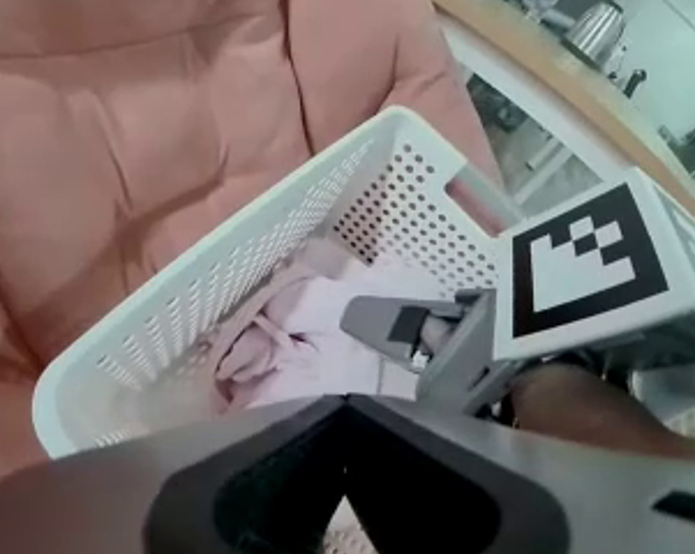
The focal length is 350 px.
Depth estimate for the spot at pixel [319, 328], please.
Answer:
Roughly 11.2 inches.
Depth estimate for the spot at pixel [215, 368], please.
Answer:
Roughly 11.6 inches.
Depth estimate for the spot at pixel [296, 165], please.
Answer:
Roughly 14.3 inches.
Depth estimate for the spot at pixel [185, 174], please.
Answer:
Roughly 11.2 inches.
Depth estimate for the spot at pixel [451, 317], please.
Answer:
Roughly 6.2 inches.
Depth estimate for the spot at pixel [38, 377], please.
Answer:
Roughly 7.8 inches.
